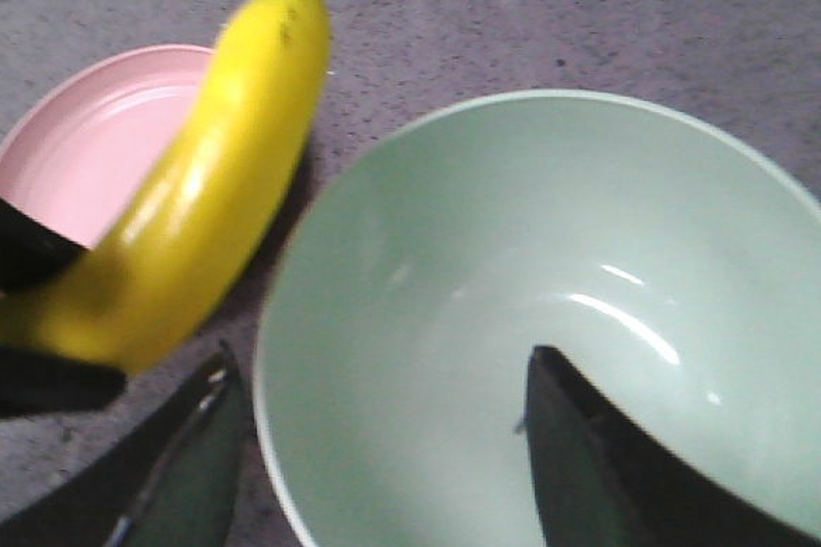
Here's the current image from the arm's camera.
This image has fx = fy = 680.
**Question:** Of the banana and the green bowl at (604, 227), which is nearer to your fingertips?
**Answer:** banana

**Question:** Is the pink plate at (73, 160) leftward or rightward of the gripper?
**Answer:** left

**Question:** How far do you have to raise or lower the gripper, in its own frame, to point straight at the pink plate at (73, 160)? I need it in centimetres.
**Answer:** down 5.8

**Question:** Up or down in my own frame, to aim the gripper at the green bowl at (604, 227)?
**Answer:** down

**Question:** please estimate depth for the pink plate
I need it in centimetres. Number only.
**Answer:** 45.3

